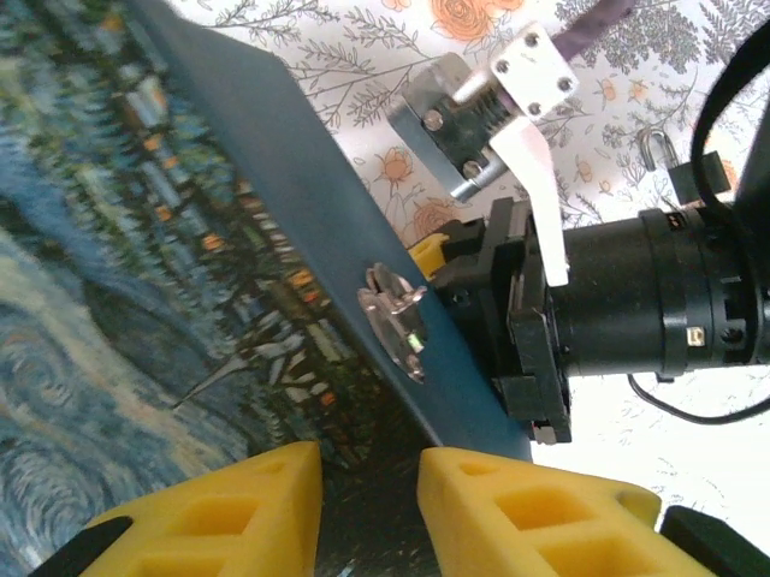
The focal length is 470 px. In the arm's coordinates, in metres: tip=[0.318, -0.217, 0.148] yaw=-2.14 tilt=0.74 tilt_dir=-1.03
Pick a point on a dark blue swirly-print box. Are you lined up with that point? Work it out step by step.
Dark blue swirly-print box: pixel (185, 255)
Spot straight below the gripper: (398, 460)
Offset right in the picture ≈ -0.042 m
Offset up in the picture ≈ 0.041 m
Picture right, in the arm's axes = (cos(yaw), sin(yaw)) = (cos(-2.14), sin(-2.14)) = (-0.539, -0.842)
Picture up, in the arm's axes = (-sin(yaw), cos(yaw)) = (0.842, -0.539)
Move = offset right * picture right + offset up * picture up = -0.042 * (-0.539, -0.842) + 0.041 * (0.842, -0.539) = (0.057, 0.013) m
Goal = tip + move = (0.318, -0.217) + (0.057, 0.013) = (0.375, -0.204) m
Length of the move = sqrt(0.057^2 + 0.013^2) = 0.058 m
Lined up (within 0.02 m)? 0.058 >= 0.02, so no
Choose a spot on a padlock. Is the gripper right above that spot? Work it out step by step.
Padlock: pixel (680, 173)
Spot straight below the gripper: (398, 460)
Offset right in the picture ≈ 0.275 m
Offset up in the picture ≈ 0.159 m
Picture right, in the arm's axes = (cos(yaw), sin(yaw)) = (cos(-2.14), sin(-2.14)) = (-0.539, -0.842)
Picture up, in the arm's axes = (-sin(yaw), cos(yaw)) = (0.842, -0.539)
Move = offset right * picture right + offset up * picture up = 0.275 * (-0.539, -0.842) + 0.159 * (0.842, -0.539) = (-0.014, -0.317) m
Goal = tip + move = (0.318, -0.217) + (-0.014, -0.317) = (0.304, -0.534) m
Length of the move = sqrt((-0.014)^2 + (-0.317)^2) = 0.317 m
Lined up (within 0.02 m)? 0.317 >= 0.02, so no
